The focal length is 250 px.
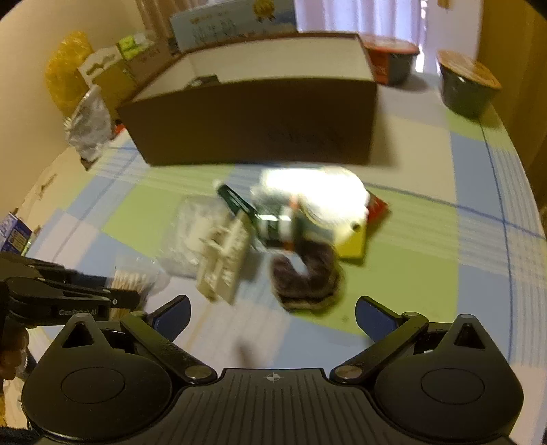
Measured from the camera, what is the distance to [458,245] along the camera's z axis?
0.213 metres

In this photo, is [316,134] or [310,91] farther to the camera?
[316,134]

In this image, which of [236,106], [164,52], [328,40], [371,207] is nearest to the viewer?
[371,207]

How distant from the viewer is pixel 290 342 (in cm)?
19.4

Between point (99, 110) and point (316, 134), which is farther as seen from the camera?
point (99, 110)

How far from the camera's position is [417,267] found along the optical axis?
211 millimetres

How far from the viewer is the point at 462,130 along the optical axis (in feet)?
1.018

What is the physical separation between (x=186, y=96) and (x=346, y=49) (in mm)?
300

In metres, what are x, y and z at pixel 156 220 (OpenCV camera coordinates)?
(-0.145, -0.019, 0.295)

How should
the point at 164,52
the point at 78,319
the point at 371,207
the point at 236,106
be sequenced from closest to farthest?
the point at 78,319 → the point at 371,207 → the point at 236,106 → the point at 164,52

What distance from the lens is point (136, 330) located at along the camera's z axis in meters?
0.075

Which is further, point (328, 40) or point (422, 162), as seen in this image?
point (328, 40)

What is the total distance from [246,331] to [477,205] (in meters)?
0.296

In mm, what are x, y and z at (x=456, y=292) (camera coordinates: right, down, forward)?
(172, 53, 188)

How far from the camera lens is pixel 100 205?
1.102ft

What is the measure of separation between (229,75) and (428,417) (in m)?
0.553

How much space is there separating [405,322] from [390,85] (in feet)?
1.651

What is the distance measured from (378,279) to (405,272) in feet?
0.092

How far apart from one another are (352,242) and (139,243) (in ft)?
0.782

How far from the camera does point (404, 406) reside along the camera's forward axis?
4.1 cm

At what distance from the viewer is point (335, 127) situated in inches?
10.02

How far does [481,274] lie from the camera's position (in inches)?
7.50

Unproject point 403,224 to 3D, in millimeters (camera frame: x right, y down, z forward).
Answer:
(135, -12, 239)
